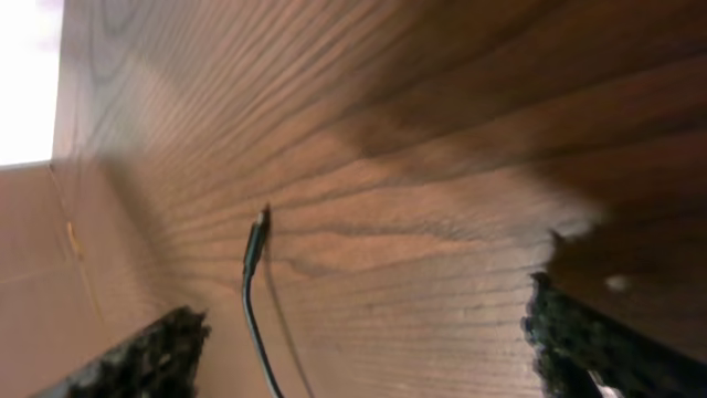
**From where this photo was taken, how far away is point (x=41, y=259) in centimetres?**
About 70.0 centimeters from the camera.

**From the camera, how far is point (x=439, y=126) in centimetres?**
Roughly 11.2 centimeters from the viewpoint.

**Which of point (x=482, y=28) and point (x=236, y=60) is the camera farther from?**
point (x=236, y=60)

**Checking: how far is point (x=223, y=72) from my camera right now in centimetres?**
The camera is 19.2 centimeters from point (x=223, y=72).

